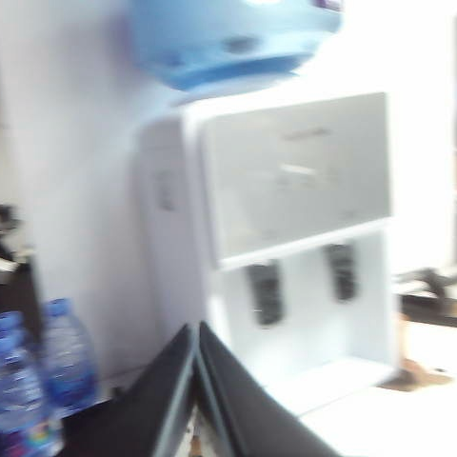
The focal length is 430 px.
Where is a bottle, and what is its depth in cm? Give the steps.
Pixel: (69, 371)
Opposite edges: (57, 300), (77, 412)
Span in pixels = √((77 - 57)² + (412 - 300)²) = 114 px
Actual span ≈ 16.5 cm
Distance from the camera = focal length · actual span / span in pixels = 430 · 16.5 / 114 = 62.2 cm
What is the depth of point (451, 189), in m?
0.995
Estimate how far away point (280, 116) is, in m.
0.447
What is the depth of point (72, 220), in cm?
67.3
